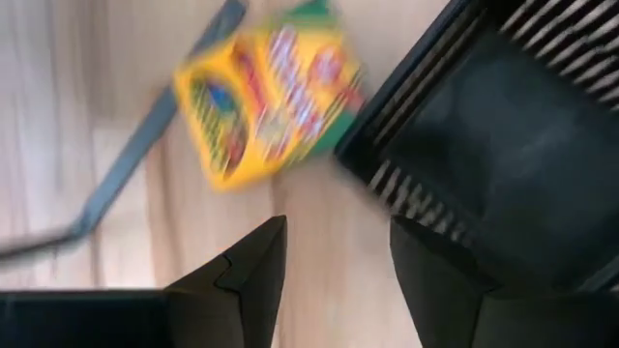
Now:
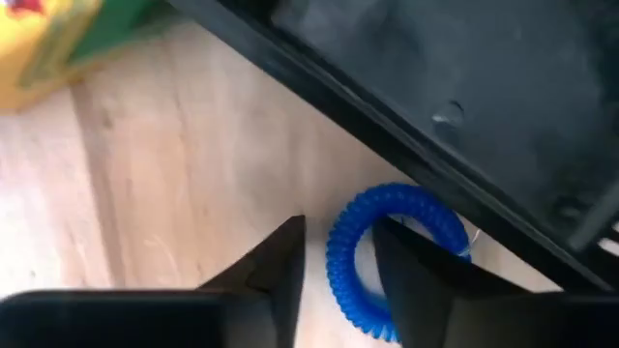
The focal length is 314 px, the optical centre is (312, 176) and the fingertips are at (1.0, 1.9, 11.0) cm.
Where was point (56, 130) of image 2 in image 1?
[259, 197]
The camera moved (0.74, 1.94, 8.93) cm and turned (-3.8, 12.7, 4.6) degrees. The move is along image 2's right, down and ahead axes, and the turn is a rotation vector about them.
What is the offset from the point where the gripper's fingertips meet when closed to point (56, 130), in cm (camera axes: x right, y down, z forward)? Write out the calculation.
Match in image 1: (259, 197)
Lens distortion: small
Without the rotation = (259, 197) rotated by (3.8, -12.7, -4.6) degrees = (185, 184)
Disparity in x = 185 - 56 = 129 px
Pixels from centre = 185 - 312 = -127 px
Depth = (focal length * move right - pixels from centre * move ahead) / disparity = (314 * 0.74 - (-127) * 8.93) / 129 = (232.36 - (-1134.11)) / 129 = 1366.47 / 129 = 10.6 cm
Right of the camera: about -8.8 cm
Down from the camera: about -1.6 cm
Offset = (right, down, depth) - fingertips = (-8.8, -1.6, 10.6) - (1.0, 1.9, 11.0) = (-9.8, -3.5, -0.4) cm
Between the fingers? no
